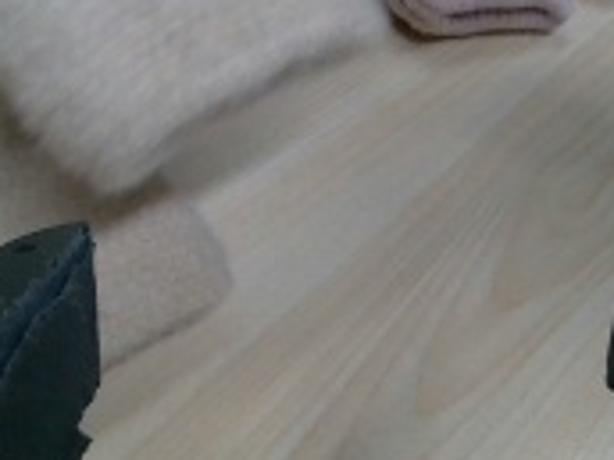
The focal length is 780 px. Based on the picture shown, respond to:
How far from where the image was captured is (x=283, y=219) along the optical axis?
203mm

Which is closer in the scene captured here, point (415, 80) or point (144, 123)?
point (144, 123)

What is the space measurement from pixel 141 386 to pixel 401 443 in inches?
2.26

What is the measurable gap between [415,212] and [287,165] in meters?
0.038

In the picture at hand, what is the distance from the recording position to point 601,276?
22.1 cm

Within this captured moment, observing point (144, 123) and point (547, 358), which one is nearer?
point (144, 123)

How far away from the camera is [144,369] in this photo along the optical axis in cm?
16.4

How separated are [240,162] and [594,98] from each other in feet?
0.472

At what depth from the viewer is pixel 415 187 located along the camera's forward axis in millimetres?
224

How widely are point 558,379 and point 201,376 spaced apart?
0.088 metres

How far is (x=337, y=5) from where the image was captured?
182mm

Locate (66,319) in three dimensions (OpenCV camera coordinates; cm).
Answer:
(-2.7, 1.0, 8.6)

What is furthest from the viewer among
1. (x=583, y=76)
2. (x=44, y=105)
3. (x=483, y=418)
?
(x=583, y=76)

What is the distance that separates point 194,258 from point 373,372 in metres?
0.050

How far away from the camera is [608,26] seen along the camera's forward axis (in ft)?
1.053

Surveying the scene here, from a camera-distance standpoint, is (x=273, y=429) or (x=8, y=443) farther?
(x=273, y=429)

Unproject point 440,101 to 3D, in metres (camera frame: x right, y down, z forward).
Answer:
(0.044, -0.042, 0.255)

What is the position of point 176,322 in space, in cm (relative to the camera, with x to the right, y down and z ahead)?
(-2.9, 2.1, 17.3)

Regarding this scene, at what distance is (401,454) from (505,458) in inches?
0.97

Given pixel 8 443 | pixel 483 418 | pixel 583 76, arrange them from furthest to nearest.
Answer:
pixel 583 76
pixel 483 418
pixel 8 443

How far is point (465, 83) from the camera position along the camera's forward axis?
266 millimetres

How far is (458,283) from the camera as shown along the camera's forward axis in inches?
8.05

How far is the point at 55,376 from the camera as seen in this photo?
8.3cm
